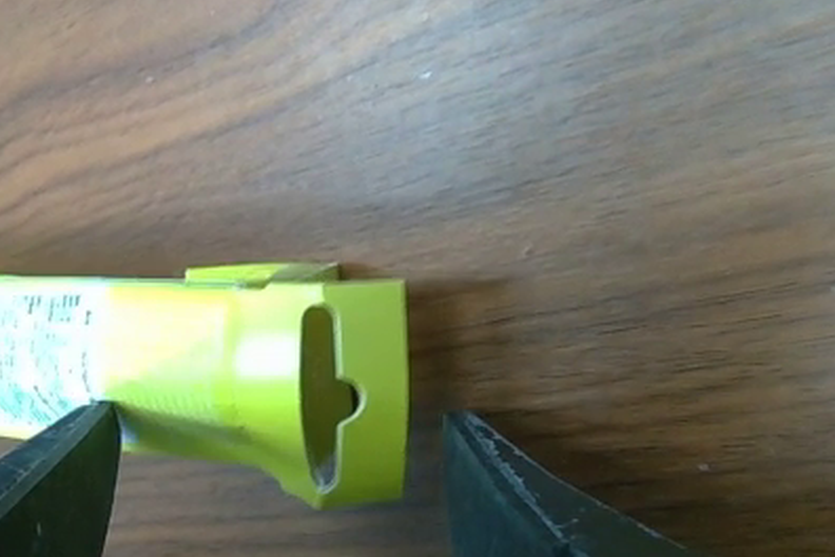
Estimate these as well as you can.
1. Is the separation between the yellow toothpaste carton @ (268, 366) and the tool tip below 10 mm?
No.
